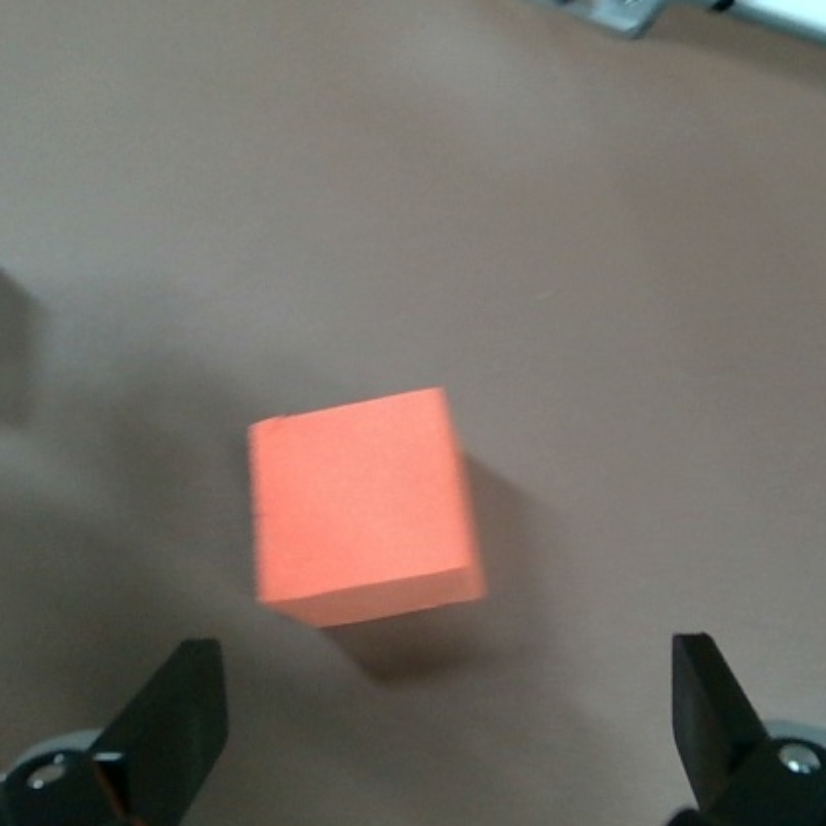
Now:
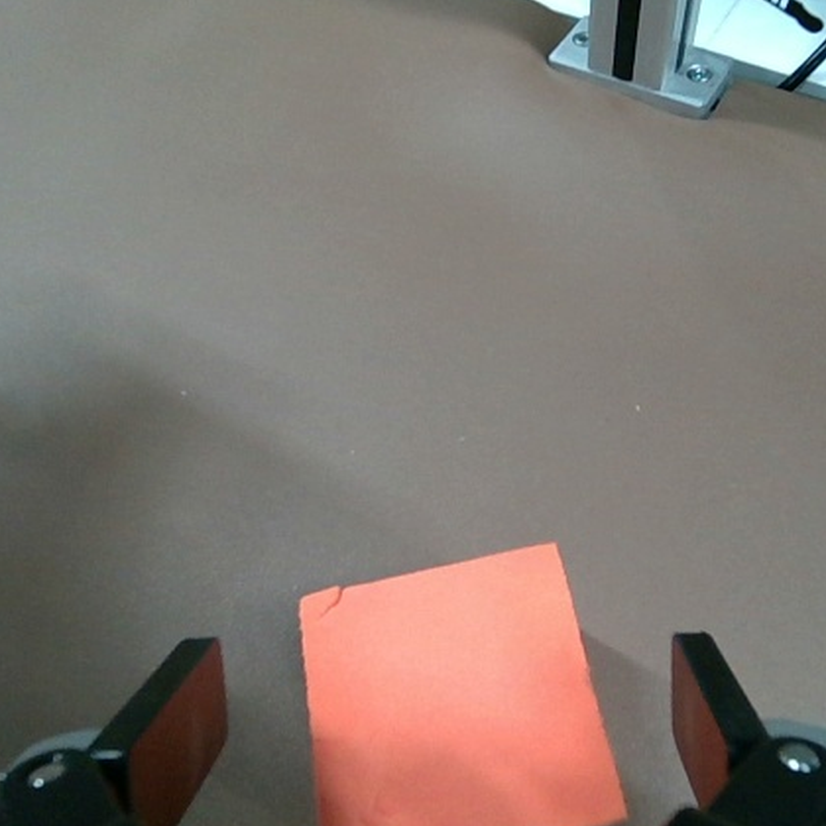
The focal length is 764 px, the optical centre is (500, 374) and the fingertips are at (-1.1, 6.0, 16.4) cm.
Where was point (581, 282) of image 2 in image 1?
[508, 189]
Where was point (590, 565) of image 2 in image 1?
[491, 419]
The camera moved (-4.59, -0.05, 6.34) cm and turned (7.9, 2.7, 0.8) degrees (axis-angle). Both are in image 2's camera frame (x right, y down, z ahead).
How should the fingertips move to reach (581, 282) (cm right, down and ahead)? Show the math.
Match in image 1: (508, 189)
Lens distortion: small
With the camera's turn undone = (508, 189) rotated by (-7.9, -2.7, -0.8) degrees = (470, 298)
Shift in x = 470 - 581 = -111 px
Pixels from centre = 470 - 500 = -30 px
Depth = (focal length · move right - pixels from centre · move ahead) / shift = (764 · (-4.59) - (-30) · 6.34) / (-111) = (-3506.76 - (-190.2)) / (-111) = -3316.56 / (-111) = 29.9 cm
Right of the camera = (x - centre x) · depth / focal length = (581 - 500) · 29.9 / 764 = 3.2 cm
Down from the camera = (y - centre y) · depth / focal length = (282 - 374) · 29.9 / 764 = -3.6 cm
Offset = (right, down, depth) - fingertips = (3.2, -3.6, 29.9) - (-1.1, 6.0, 16.4) = (4.3, -9.6, 13.5) cm
Between the fingers? no
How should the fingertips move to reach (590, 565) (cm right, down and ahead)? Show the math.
Match in image 1: (491, 419)
Lens distortion: small
With the camera's turn undone = (491, 419) rotated by (-7.9, -2.7, -0.8) degrees = (456, 527)
Shift in x = 456 - 590 = -134 px
Pixels from centre = 456 - 500 = -44 px
Depth = (focal length · move right - pixels from centre · move ahead) / shift = (764 · (-4.59) - (-44) · 6.34) / (-134) = (-3506.76 - (-278.96)) / (-134) = -3227.8 / (-134) = 24.1 cm
Right of the camera = (x - centre x) · depth / focal length = (590 - 500) · 24.1 / 764 = 2.8 cm
Down from the camera = (y - centre y) · depth / focal length = (565 - 374) · 24.1 / 764 = 6.0 cm
Offset = (right, down, depth) - fingertips = (2.8, 6.0, 24.1) - (-1.1, 6.0, 16.4) = (3.9, 0.0, 7.7) cm
Between the fingers? no
